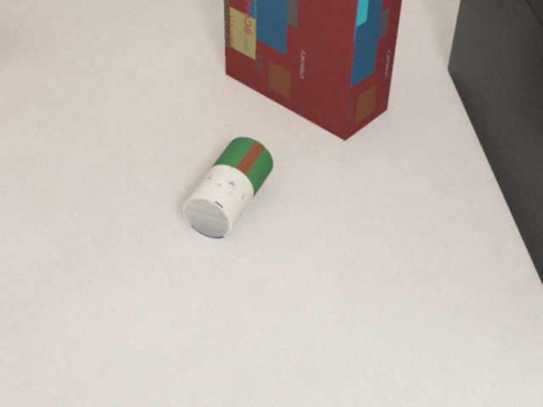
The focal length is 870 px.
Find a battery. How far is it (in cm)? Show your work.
Position in the image: (228, 187)
Edges: (197, 231), (258, 141)
Span in pixels = sqrt((258 - 197)^2 + (231 - 141)^2) = 109 px
True span: about 5.6 cm
Depth = focal length * true span / span in pixels = 870 * 5.6 / 109 = 44.7 cm
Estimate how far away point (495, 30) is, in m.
0.45
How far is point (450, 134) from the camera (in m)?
0.48
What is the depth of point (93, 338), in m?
0.38
